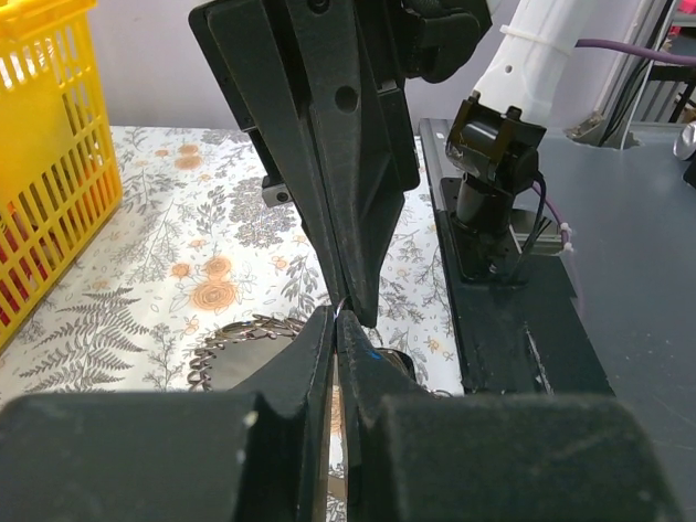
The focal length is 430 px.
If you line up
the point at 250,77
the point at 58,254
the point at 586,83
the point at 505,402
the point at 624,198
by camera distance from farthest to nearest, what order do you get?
the point at 586,83 → the point at 624,198 → the point at 58,254 → the point at 250,77 → the point at 505,402

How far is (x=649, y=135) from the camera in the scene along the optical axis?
0.723 meters

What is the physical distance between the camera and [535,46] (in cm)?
37.9

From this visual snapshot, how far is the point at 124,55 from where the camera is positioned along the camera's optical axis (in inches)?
26.28

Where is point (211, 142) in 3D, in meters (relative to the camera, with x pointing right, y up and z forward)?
(-0.213, 0.184, 0.672)

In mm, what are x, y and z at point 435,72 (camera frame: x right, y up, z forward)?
(39, 84, 194)

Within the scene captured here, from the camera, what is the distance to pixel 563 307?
0.430m

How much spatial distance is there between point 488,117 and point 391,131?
266mm

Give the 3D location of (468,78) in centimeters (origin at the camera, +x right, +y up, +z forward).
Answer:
(19.5, 29.4, 70.1)

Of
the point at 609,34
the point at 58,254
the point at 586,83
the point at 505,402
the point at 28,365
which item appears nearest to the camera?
the point at 505,402

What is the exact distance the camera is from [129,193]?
1.842ft

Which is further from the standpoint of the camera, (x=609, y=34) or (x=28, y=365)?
(x=609, y=34)

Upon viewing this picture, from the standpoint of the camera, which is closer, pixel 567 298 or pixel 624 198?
pixel 567 298

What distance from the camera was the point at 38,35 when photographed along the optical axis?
35.0 cm

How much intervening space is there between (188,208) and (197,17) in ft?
1.353

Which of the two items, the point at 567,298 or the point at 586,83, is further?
the point at 586,83

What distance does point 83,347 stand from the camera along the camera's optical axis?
379 millimetres

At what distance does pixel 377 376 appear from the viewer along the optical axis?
0.280ft

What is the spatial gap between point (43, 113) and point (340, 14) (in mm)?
358

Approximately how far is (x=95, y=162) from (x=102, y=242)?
89mm

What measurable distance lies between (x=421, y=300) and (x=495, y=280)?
8.4cm

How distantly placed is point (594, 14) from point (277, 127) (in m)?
0.662

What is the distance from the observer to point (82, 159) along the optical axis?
447mm
